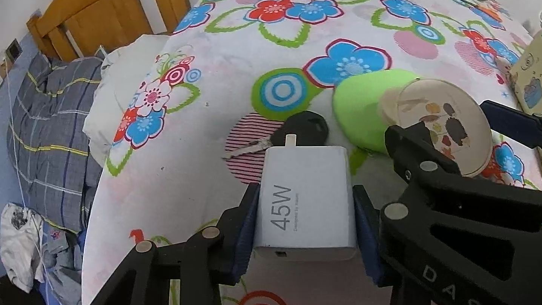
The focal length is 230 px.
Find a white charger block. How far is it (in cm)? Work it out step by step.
Pixel: (306, 203)
Endpoints: (259, 198), (353, 206)
Size in the image = √((353 - 259)² + (206 - 198)²) = 94 px
True size ≈ 4.2 cm
Distance = focal length · true size / size in the image = 230 · 4.2 / 94 = 10.3 cm
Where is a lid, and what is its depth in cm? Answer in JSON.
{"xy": [455, 121], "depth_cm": 12.1}
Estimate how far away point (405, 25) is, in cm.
25.1
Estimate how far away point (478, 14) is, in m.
0.313
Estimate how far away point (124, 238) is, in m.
0.112
